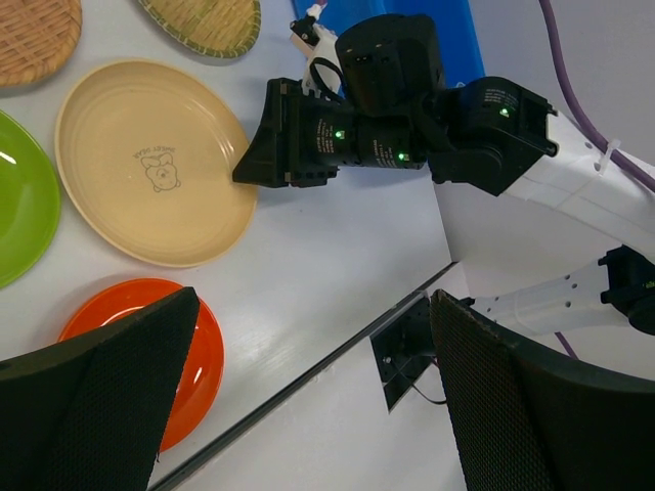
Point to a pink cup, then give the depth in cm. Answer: I can't answer that: there isn't a pink cup in the photo.
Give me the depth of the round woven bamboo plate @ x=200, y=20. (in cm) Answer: Around 44.3cm.
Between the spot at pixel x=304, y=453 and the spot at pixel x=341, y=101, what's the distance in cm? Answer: Approximately 39.9cm.
